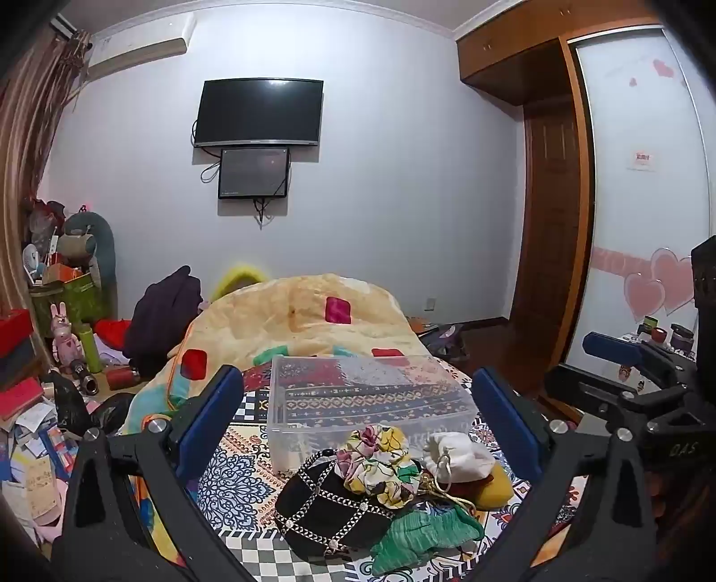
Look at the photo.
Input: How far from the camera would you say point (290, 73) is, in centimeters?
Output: Its depth is about 127.5cm.
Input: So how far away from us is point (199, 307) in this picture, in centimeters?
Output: Its depth is about 86.2cm.
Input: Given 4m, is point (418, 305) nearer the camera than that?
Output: Yes
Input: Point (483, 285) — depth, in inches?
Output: Around 84.3in.
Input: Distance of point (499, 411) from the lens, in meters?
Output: Estimated at 0.085m.
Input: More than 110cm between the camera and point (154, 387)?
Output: No
